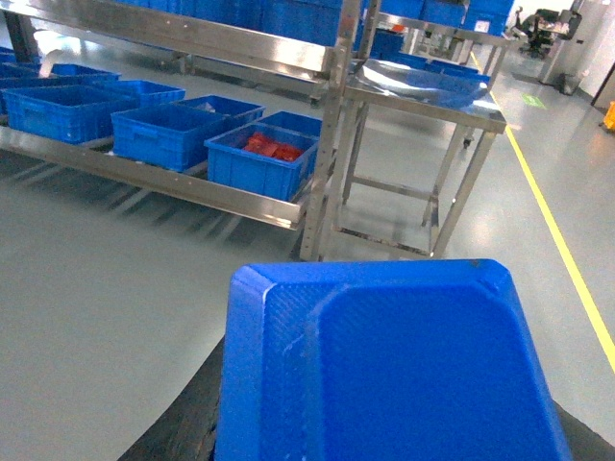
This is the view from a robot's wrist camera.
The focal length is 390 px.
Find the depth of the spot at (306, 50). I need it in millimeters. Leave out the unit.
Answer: 1126
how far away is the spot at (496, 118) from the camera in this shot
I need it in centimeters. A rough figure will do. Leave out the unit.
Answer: 128
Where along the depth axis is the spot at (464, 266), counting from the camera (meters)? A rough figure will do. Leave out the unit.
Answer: 0.07
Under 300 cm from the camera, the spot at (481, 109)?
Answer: yes
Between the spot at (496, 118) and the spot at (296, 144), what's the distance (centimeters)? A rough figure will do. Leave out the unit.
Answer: 86
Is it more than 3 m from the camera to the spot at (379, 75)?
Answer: no
